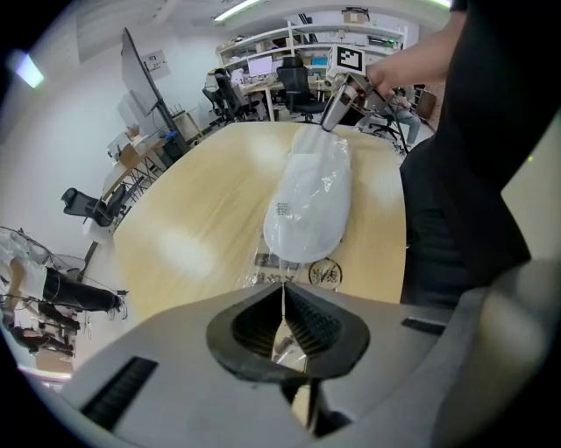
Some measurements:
<question>Tell me which of the plastic bag @ (x=297, y=273) and the point at (x=316, y=116) is more distant from the lens. Answer in JSON.</question>
<answer>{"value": "point at (x=316, y=116)"}</answer>
<question>So how far away from us is the point at (x=370, y=206) in this picture? Answer in centimeters. Answer in JSON.</question>
<answer>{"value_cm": 18.0}</answer>
<question>Tell me the distance from the camera to the point at (x=360, y=146). Answer in centimeters. Answer in JSON.</question>
<answer>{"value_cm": 27.2}</answer>
